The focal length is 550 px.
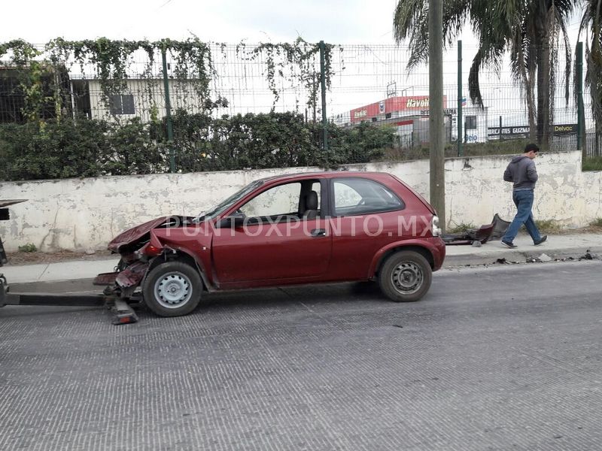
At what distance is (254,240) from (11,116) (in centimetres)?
638

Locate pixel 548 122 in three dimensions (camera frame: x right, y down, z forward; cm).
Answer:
(530, -222, 1178)

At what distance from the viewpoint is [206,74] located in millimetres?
10562

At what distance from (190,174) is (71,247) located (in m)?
2.47

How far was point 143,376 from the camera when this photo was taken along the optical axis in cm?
433

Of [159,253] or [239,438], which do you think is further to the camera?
[159,253]

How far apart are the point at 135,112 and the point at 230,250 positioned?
5.47m

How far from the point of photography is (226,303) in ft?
22.4

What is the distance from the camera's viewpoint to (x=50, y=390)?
410cm

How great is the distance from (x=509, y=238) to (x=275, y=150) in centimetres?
468

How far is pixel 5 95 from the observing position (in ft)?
32.2

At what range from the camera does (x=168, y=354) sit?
4863mm

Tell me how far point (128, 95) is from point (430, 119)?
5.64 m

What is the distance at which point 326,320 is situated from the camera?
588cm

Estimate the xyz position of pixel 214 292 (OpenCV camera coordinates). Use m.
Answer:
(-1.10, 0.86, 7.02)

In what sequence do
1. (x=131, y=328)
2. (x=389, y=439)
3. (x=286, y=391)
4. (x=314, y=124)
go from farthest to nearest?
(x=314, y=124) > (x=131, y=328) > (x=286, y=391) > (x=389, y=439)

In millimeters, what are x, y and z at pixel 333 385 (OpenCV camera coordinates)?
(243, 1187, 4078)

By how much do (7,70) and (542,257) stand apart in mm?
9973

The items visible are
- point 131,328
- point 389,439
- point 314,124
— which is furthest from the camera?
point 314,124

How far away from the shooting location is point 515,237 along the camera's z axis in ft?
34.9

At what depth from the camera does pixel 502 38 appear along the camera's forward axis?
1518 cm

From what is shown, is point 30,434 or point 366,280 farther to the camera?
point 366,280
